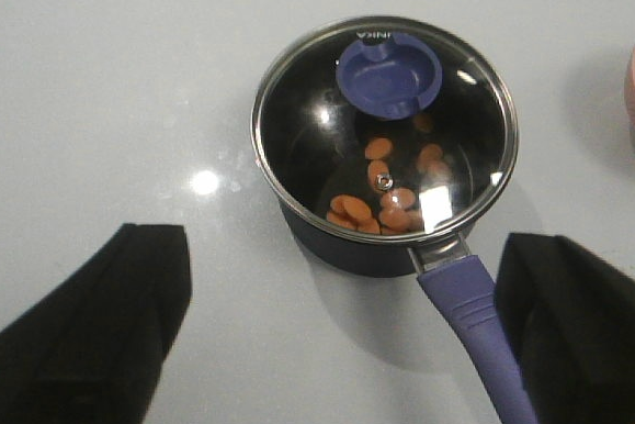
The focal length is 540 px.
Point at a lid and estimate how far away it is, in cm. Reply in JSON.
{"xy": [398, 158], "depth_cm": 35.8}
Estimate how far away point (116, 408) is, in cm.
7.3
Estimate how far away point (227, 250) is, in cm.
40.5
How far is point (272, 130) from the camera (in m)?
0.358
